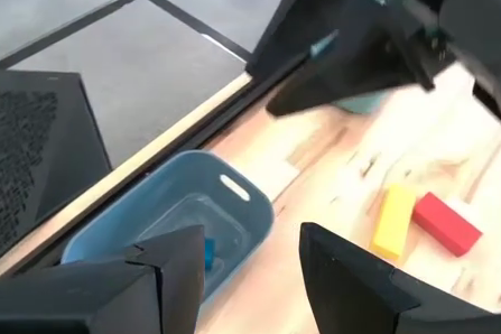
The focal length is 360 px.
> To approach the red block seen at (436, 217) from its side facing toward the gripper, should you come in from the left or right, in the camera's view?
Left
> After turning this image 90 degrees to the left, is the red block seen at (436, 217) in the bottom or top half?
Top
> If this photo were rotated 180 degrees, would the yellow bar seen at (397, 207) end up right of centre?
No
